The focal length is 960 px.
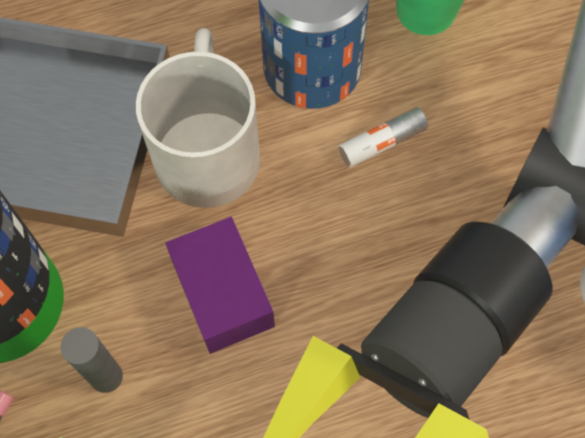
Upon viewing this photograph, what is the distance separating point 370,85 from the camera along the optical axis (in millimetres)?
719

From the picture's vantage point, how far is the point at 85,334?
1.848 feet

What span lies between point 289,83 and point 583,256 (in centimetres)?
24.0

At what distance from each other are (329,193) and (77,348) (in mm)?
219

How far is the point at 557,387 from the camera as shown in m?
0.63

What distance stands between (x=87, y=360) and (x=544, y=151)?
0.30m

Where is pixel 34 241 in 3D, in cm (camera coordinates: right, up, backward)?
(-16.1, -1.4, -60.2)

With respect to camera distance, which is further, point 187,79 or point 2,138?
point 2,138

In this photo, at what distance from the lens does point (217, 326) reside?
611 mm

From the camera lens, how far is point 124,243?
2.207 ft

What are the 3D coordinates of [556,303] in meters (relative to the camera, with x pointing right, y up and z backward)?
(0.181, -0.058, -0.654)

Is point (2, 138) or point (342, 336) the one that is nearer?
point (342, 336)

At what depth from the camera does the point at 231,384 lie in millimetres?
635

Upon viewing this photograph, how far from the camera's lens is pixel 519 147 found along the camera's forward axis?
69.8cm

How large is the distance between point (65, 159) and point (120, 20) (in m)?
0.12

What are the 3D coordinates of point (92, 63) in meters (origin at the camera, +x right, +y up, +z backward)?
(-0.150, 0.117, -0.724)

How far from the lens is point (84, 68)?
28.45 inches

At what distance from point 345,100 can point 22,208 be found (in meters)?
0.24

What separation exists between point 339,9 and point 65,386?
1.001 feet

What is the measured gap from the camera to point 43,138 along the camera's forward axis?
70.1cm
